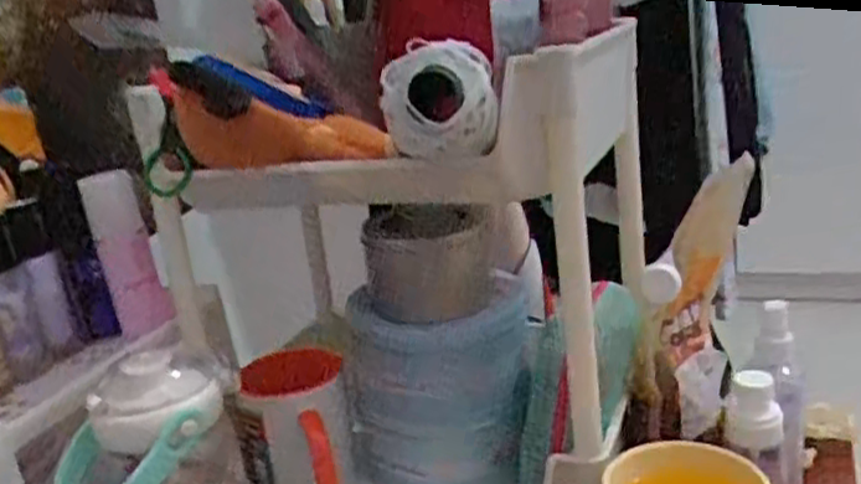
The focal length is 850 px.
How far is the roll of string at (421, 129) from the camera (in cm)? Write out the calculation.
Endpoints: (439, 40), (439, 157)
True size: about 6.0 cm
Apparent size = 157 - 40 = 117 px
Depth = focal length * true size / apparent size = 850 * 6.0 / 117 = 43.6 cm
